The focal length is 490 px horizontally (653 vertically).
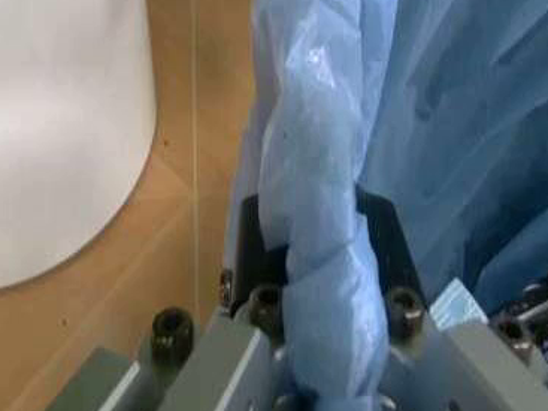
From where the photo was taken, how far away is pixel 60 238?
0.48 metres

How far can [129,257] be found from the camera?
20.64 inches

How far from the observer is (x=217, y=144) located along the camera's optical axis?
0.60 meters

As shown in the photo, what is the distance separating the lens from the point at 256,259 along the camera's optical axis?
0.351 ft

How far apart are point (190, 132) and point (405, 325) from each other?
0.53 metres

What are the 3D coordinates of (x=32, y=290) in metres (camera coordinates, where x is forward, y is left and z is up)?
(0.501, 0.253, -0.066)

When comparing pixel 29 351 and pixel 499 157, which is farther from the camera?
pixel 29 351

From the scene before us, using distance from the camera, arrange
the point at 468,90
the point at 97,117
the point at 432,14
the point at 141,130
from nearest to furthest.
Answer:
the point at 432,14 → the point at 468,90 → the point at 97,117 → the point at 141,130

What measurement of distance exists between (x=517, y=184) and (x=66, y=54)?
327mm

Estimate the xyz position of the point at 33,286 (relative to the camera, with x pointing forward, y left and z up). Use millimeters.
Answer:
(503, 252, -63)

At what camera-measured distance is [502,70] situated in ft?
0.61

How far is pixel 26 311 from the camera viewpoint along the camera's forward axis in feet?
1.61

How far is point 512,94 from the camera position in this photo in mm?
192

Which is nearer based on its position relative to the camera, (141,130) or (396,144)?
(396,144)

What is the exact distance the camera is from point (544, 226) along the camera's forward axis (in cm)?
21.8

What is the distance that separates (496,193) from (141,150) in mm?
413

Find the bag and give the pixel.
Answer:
(315, 314)

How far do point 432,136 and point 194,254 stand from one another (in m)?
0.37
